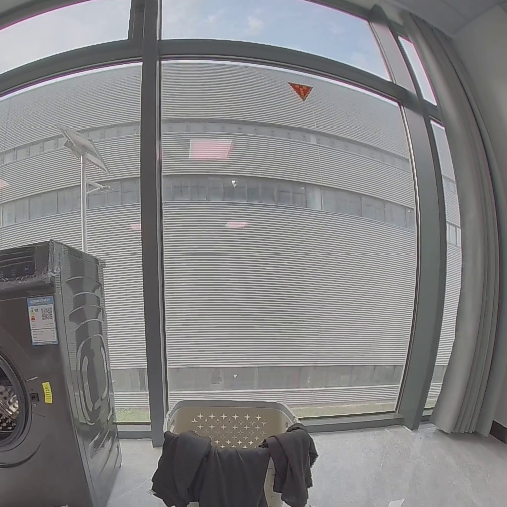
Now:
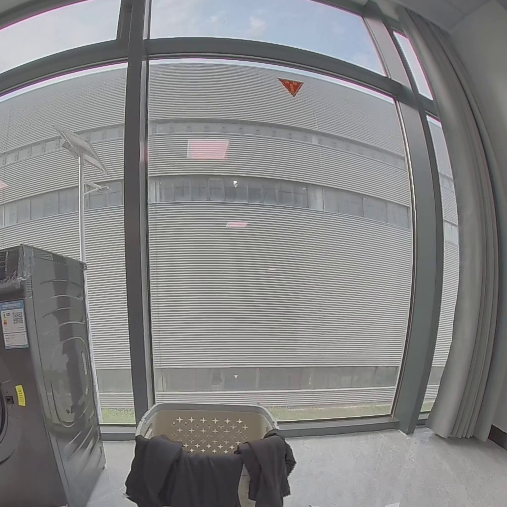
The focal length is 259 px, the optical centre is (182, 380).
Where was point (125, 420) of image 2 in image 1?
[137, 418]
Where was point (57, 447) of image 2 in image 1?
[82, 446]
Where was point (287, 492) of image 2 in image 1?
[310, 484]
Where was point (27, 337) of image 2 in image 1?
[56, 333]
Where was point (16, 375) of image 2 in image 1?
[43, 372]
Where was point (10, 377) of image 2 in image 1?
[36, 374]
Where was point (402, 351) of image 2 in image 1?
[405, 349]
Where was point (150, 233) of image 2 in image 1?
[162, 231]
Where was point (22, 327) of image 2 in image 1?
[51, 323]
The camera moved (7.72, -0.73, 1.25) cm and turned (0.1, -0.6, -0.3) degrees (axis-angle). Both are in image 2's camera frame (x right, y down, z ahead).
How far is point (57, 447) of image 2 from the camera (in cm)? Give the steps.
In image 1: (82, 446)
Lens distortion: too large to triangulate
Estimated depth ≈ 65.1 cm
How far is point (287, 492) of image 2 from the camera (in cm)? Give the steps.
In image 1: (310, 484)
Lens distortion: too large to triangulate
Estimated depth ≈ 61.7 cm
